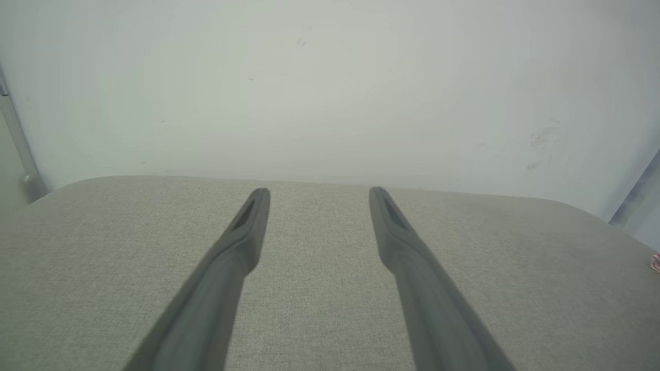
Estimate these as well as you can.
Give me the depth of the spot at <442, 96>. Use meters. 0.639
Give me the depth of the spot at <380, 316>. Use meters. 0.239
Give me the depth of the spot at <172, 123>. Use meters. 0.595
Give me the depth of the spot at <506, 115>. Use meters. 0.683
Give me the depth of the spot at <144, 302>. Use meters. 0.220
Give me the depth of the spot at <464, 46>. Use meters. 0.591
